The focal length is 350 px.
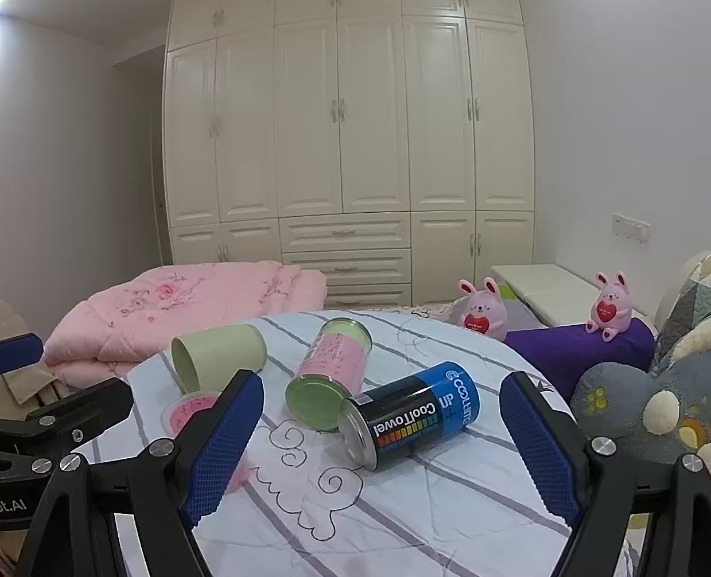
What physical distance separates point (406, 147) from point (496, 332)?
151.6 centimetres

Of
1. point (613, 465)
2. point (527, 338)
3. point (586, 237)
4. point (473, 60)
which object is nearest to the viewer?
point (613, 465)

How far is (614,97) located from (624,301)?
37.52 inches

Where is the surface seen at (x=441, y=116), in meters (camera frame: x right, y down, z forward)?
(0.489, -1.003, 1.848)

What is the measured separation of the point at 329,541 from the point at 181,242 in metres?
2.313

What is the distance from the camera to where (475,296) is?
0.728 meters

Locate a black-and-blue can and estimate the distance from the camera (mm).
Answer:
(412, 414), 260 mm

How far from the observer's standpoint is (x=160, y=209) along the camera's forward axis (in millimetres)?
3312

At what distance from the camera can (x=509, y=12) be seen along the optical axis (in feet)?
5.182

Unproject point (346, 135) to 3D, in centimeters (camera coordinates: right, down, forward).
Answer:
(-6.3, -88.2, 191.6)

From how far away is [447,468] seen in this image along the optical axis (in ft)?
0.840

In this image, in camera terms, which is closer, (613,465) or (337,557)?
(613,465)

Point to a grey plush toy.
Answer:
[696,411]

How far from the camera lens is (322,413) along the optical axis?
31.5 centimetres

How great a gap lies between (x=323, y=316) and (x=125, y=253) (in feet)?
10.283

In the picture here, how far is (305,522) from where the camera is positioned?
0.703 feet

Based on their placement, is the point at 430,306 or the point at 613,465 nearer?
the point at 613,465

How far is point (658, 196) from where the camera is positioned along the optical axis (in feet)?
2.793

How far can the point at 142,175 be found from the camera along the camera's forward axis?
9.885ft
